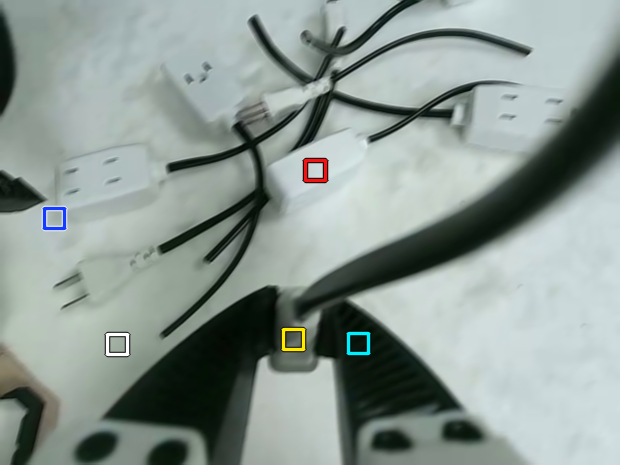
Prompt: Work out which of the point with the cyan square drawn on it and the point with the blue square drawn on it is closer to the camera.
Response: The point with the cyan square drawn on it.

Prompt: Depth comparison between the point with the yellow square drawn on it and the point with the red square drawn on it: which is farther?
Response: The point with the red square drawn on it.

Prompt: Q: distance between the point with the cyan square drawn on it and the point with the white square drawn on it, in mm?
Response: ~158 millimeters.

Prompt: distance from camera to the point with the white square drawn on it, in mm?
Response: ~217 millimeters.

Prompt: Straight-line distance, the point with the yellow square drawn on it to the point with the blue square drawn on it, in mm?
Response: ~183 millimeters.

